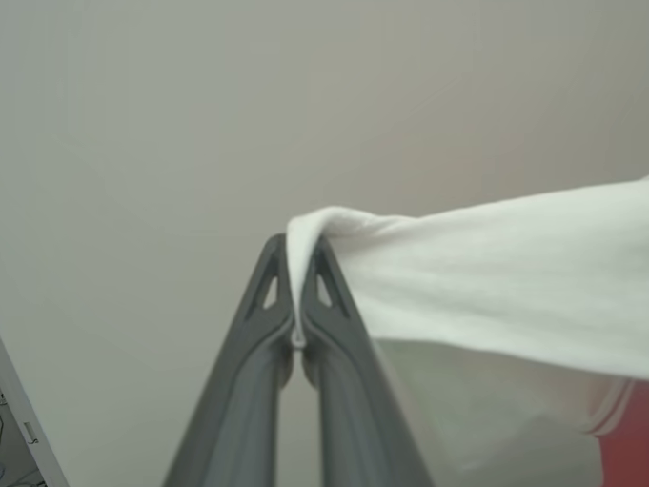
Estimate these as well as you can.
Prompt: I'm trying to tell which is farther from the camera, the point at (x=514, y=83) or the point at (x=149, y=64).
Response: point at (x=514, y=83)

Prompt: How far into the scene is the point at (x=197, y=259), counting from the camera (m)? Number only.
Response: 0.505

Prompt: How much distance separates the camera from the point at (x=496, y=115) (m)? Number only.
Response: 0.500

